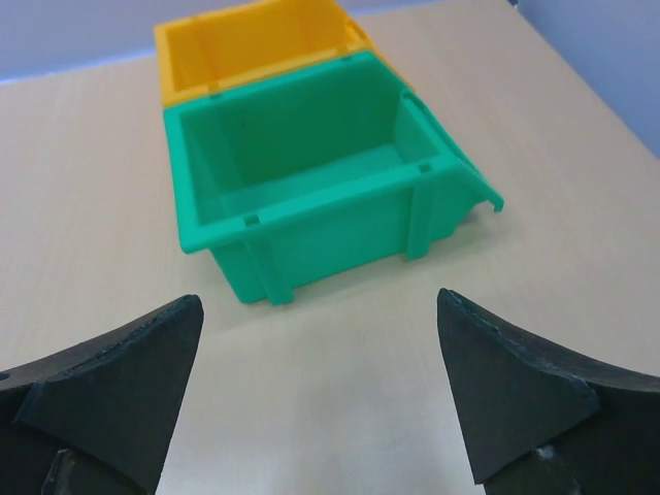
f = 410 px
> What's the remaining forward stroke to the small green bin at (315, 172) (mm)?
around 168 mm
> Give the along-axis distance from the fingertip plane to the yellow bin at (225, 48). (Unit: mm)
around 276 mm
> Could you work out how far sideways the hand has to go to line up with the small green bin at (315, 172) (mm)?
7 mm left
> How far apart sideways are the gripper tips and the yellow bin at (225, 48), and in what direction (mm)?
85 mm left
